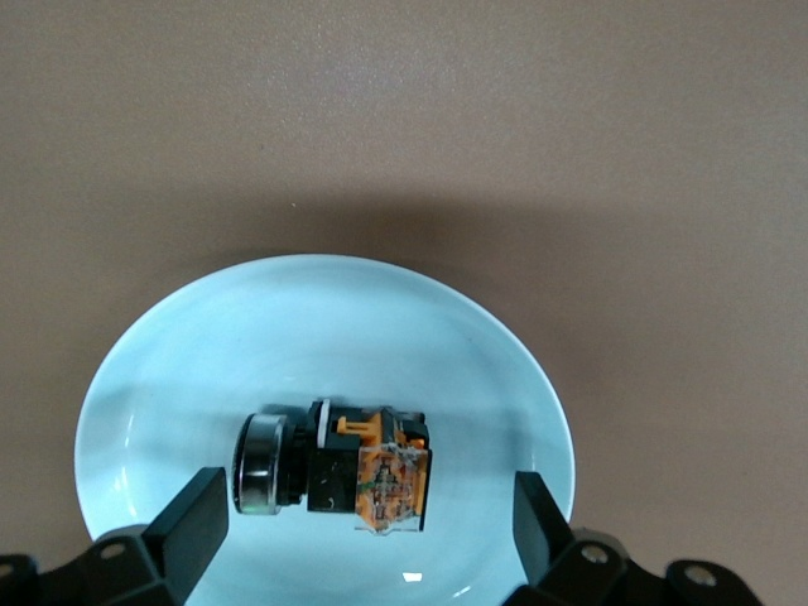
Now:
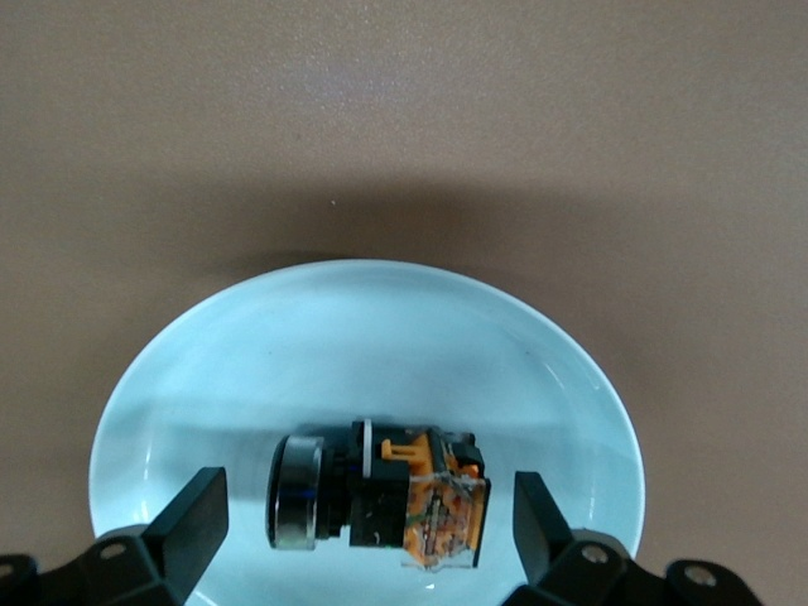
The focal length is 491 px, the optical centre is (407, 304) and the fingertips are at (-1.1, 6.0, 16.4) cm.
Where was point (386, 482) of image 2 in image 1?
[338, 452]
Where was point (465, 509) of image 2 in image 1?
[410, 477]
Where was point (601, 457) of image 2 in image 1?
[538, 437]
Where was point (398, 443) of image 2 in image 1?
[353, 420]
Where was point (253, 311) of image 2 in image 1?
[222, 301]
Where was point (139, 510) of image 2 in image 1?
[121, 482]
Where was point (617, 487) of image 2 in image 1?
[551, 464]
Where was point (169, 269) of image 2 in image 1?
[148, 265]
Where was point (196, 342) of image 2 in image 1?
[170, 330]
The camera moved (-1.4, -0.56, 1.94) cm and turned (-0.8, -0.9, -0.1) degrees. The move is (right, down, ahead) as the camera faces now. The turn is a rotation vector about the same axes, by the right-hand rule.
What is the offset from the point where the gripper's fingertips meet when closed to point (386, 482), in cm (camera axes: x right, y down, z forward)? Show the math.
In image 1: (338, 452)
Lens distortion: small
Corrected for the turn = (338, 452) rotated by (0.8, 0.9, 0.1) degrees = (346, 444)
Disparity in x = 346 - 386 = -40 px
Pixels from centre = 346 - 407 = -61 px
Depth = (focal length * move right - pixels from centre * move ahead) / disparity = (491 * (-1.4) - (-61) * 1.94) / (-40) = (-687.4 - (-118.34)) / (-40) = -569.06 / (-40) = 14.2 cm
Right of the camera = (x - centre x) * depth / focal length = (386 - 407) * 14.2 / 491 = -0.6 cm
Down from the camera = (y - centre y) * depth / focal length = (482 - 304) * 14.2 / 491 = 5.1 cm
From the fingertips = (right, down, depth) - fingertips = (-0.6, 5.1, 14.2) - (-1.1, 6.0, 16.4) = (0.5, -0.9, -2.2) cm
Between the fingers? maybe
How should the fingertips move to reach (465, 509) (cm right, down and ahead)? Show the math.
In image 1: (410, 477)
Lens distortion: small
Corrected for the turn = (410, 477) rotated by (0.8, 0.9, 0.1) degrees = (417, 469)
Disparity in x = 417 - 465 = -48 px
Pixels from centre = 417 - 407 = 10 px
Depth = (focal length * move right - pixels from centre * move ahead) / disparity = (491 * (-1.4) - 10 * 1.94) / (-48) = (-687.4 - 19.4) / (-48) = -706.8 / (-48) = 14.7 cm
Right of the camera = (x - centre x) * depth / focal length = (465 - 407) * 14.7 / 491 = 1.7 cm
Down from the camera = (y - centre y) * depth / focal length = (509 - 304) * 14.7 / 491 = 6.1 cm
From the fingertips = (right, down, depth) - fingertips = (1.7, 6.1, 14.7) - (-1.1, 6.0, 16.4) = (2.8, 0.1, -1.7) cm
Between the fingers? maybe
